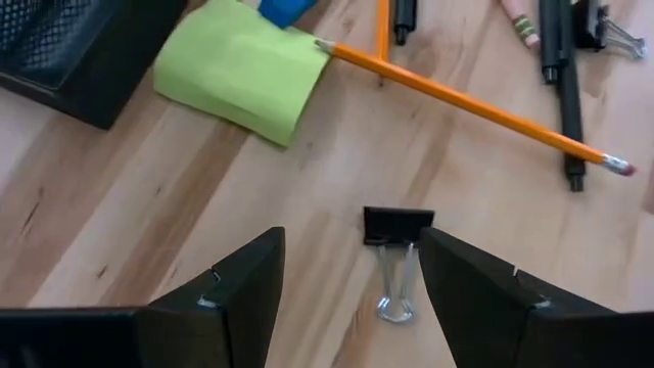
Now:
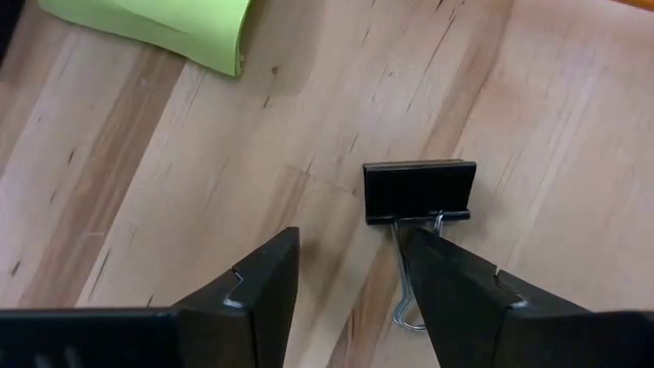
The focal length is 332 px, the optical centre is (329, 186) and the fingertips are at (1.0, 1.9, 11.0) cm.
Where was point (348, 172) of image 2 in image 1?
[355, 214]
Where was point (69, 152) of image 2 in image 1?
[157, 188]
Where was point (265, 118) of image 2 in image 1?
[302, 175]
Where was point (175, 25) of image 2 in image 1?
[250, 109]
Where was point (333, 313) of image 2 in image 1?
[342, 312]
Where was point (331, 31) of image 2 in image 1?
[347, 124]
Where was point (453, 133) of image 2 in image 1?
[421, 193]
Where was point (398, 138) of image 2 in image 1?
[387, 195]
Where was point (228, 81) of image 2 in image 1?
[278, 149]
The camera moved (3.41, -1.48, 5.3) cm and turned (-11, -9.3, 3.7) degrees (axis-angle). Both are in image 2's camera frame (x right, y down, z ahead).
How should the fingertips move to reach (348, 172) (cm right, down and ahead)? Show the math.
In image 1: (355, 214)
Lens distortion: small
With the camera's turn undone = (355, 214) rotated by (11, 9.3, -3.7) degrees = (410, 146)
Shift in x = 410 - 348 = 62 px
Pixels from centre = 410 - 329 = 81 px
Depth = (focal length × move right - pixels from centre × move ahead) / shift = (332 × 3.41 - 81 × 5.3) / 62 = (1132.12 - 429.3) / 62 = 702.82 / 62 = 11.3 cm
Right of the camera = (x - centre x) × depth / focal length = (348 - 329) × 11.3 / 332 = 0.6 cm
Down from the camera = (y - centre y) × depth / focal length = (172 - 186) × 11.3 / 332 = -0.5 cm
From the fingertips = (right, down, depth) - fingertips = (0.6, -0.5, 11.3) - (1.0, 1.9, 11.0) = (-0.4, -2.4, 0.3) cm
Would closing now pinch that exact spot? no
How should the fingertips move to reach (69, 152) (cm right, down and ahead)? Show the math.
In image 1: (157, 188)
Lens distortion: small
With the camera's turn undone = (157, 188) rotated by (11, 9.3, -3.7) degrees = (217, 134)
Shift in x = 217 - 69 = 148 px
Pixels from centre = 217 - 329 = -112 px
Depth = (focal length × move right - pixels from centre × move ahead) / shift = (332 × 3.41 - (-112) × 5.3) / 148 = (1132.12 - (-593.6)) / 148 = 1725.72 / 148 = 11.7 cm
Right of the camera = (x - centre x) × depth / focal length = (69 - 329) × 11.7 / 332 = -9.2 cm
Down from the camera = (y - centre y) × depth / focal length = (152 - 186) × 11.7 / 332 = -1.2 cm
From the fingertips = (right, down, depth) - fingertips = (-9.2, -1.2, 11.7) - (1.0, 1.9, 11.0) = (-10.2, -3.1, 0.7) cm
Would closing now pinch that exact spot? no
